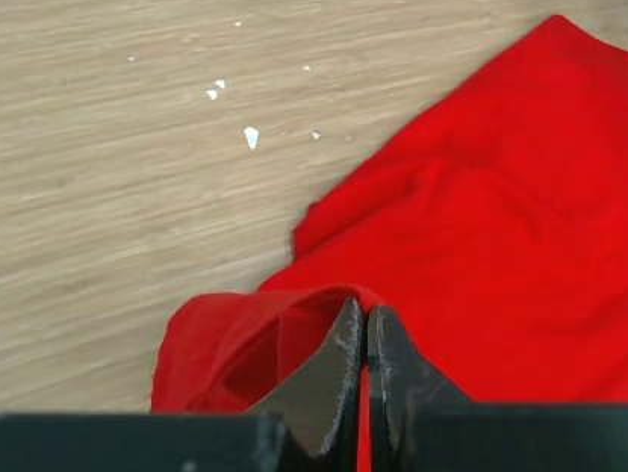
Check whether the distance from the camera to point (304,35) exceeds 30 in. no
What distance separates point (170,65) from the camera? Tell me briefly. Along the camera's viewing axis, point (170,65) is 17.1 in out.
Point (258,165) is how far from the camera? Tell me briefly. Point (258,165) is at a depth of 16.9 in.
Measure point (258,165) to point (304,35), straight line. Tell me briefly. The direct distance between point (258,165) and point (304,35) works out to 4.4 in.
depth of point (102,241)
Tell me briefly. The depth of point (102,241) is 15.7 in.
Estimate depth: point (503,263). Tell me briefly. Point (503,263) has a depth from the camera of 17.3 in.
